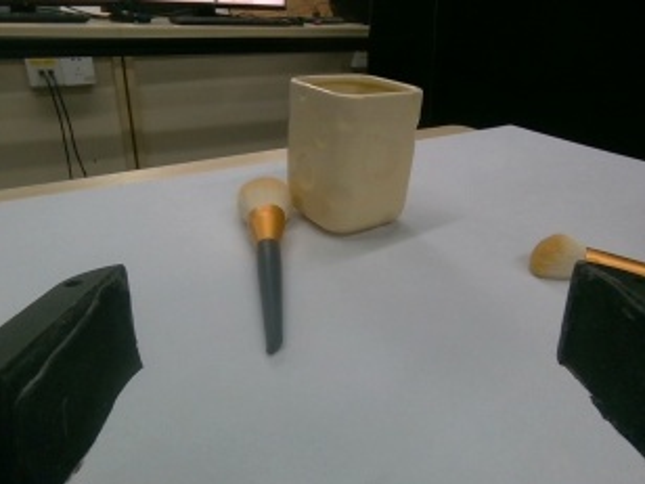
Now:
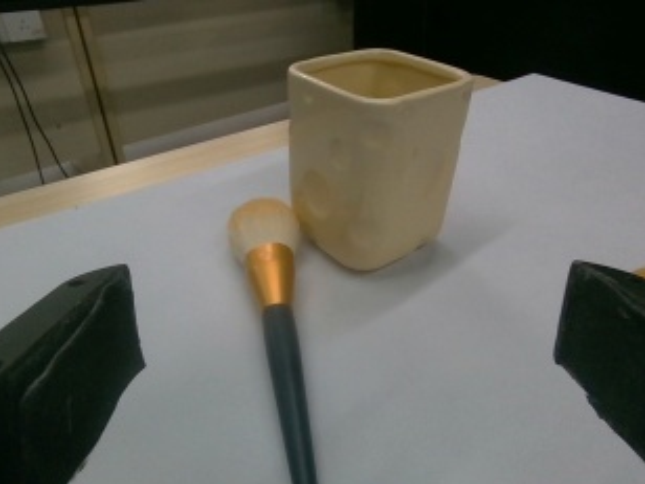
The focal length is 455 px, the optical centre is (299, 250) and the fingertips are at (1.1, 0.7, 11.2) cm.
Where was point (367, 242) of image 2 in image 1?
[341, 205]
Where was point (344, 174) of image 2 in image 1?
[324, 151]
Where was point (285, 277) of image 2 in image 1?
[277, 225]
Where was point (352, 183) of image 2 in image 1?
[330, 157]
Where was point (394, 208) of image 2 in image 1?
[361, 180]
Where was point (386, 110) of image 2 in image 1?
[355, 102]
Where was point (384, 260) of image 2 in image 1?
[354, 225]
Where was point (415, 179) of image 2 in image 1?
[378, 159]
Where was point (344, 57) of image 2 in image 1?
[334, 78]
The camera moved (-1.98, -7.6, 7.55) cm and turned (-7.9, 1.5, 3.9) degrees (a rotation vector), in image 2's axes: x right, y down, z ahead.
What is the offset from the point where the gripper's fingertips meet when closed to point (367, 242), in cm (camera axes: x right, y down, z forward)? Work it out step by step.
Match in image 1: (341, 205)
Lens distortion: small
Without the rotation = (341, 205) rotated by (7.9, -1.5, -3.9) degrees = (324, 138)
Disparity in y = 138 - 242 = -104 px
Pixels from centre = 138 - 250 = -112 px
Depth = (focal length * move down - pixels from centre * move ahead) / disparity = (455 * (-7.6) - (-112) * 7.55) / (-104) = (-3458 - (-845.6)) / (-104) = -2612.4 / (-104) = 25.1 cm
Right of the camera = (x - centre x) * depth / focal length = (367 - 299) * 25.1 / 455 = 3.8 cm
Down from the camera = (y - centre y) * depth / focal length = (242 - 250) * 25.1 / 455 = -0.4 cm
Offset = (right, down, depth) - fingertips = (3.8, -0.4, 25.1) - (1.1, 0.7, 11.2) = (2.7, -1.1, 13.9) cm
Is that point where the fingertips would close? no
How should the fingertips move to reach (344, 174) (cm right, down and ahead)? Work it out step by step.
Match in image 1: (324, 151)
Lens distortion: small
Without the rotation = (324, 151) rotated by (7.9, -1.5, -3.9) degrees = (304, 82)
Disparity in y = 82 - 174 = -92 px
Pixels from centre = 82 - 250 = -168 px
Depth = (focal length * move down - pixels from centre * move ahead) / disparity = (455 * (-7.6) - (-168) * 7.55) / (-92) = (-3458 - (-1268.4)) / (-92) = -2189.6 / (-92) = 23.8 cm
Right of the camera = (x - centre x) * depth / focal length = (344 - 299) * 23.8 / 455 = 2.4 cm
Down from the camera = (y - centre y) * depth / focal length = (174 - 250) * 23.8 / 455 = -4.0 cm
Offset = (right, down, depth) - fingertips = (2.4, -4.0, 23.8) - (1.1, 0.7, 11.2) = (1.3, -4.7, 12.6) cm
Is that point where the fingertips would close? no
